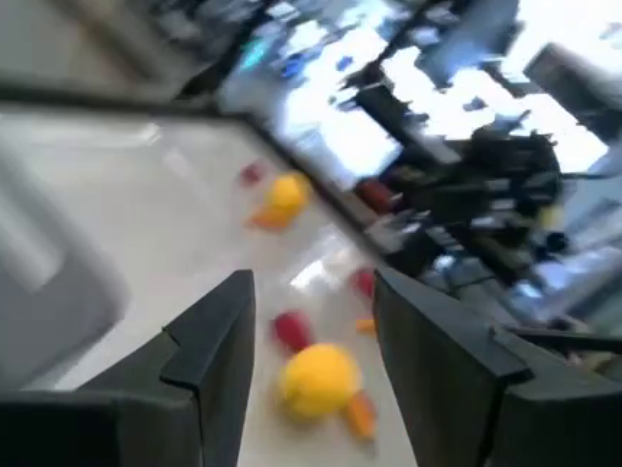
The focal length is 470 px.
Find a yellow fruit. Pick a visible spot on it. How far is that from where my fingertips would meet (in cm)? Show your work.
Where the fingertips would meet: pixel (310, 296), depth ≈ 11.0 cm
Yellow fruit: pixel (318, 380), depth ≈ 32.2 cm
Ahead = object depth - fingertip depth = 32.2 - 11.0 = 21.2 cm
Right of the fingertips ≈ 2.5 cm
Down from the fingertips ≈ 9.5 cm
Distance = sqrt(ahead^2 + right^2 + down^2) = sqrt(21.2^2 + 2.5^2 + 9.5^2) = 23.4 cm
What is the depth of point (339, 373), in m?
0.34
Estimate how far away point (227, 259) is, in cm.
45.0
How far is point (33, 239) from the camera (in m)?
0.21
